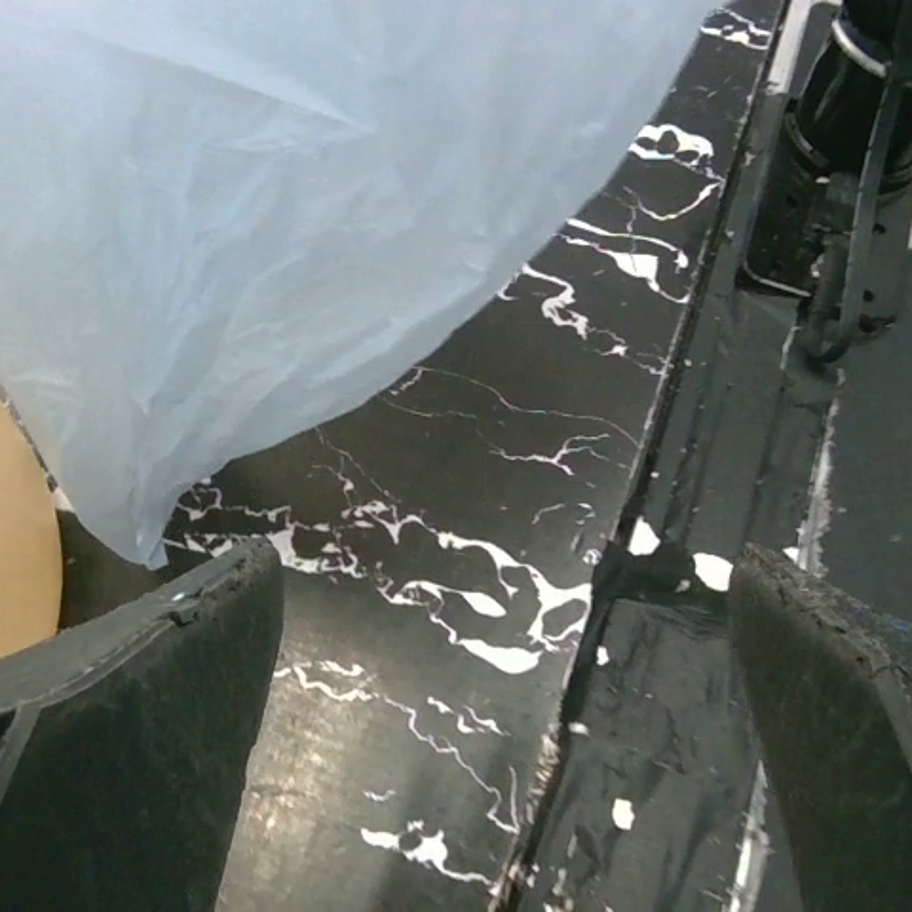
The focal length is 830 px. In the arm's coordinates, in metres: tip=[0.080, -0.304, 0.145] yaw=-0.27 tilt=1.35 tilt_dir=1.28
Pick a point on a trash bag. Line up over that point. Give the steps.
Trash bag: at (166, 299)
Going straight down, the gripper lands at: (473, 706)
Offset right in the image ≈ -0.078 m
Offset up in the image ≈ 0.070 m
Image right, in the arm's axes = (cos(yaw), sin(yaw)) = (cos(-0.27), sin(-0.27)) = (0.964, -0.267)
Image up, in the arm's axes = (-sin(yaw), cos(yaw)) = (0.267, 0.964)
Move = offset right · image right + offset up · image up = -0.078 · (0.964, -0.267) + 0.070 · (0.267, 0.964) = (-0.057, 0.088) m
Target = tip + move = (0.080, -0.304) + (-0.057, 0.088) = (0.023, -0.216) m
Length of the move = √((-0.057)² + 0.088²) = 0.105 m
Lined up before moving (within 0.02 m)? 0.105 ≥ 0.02, so no
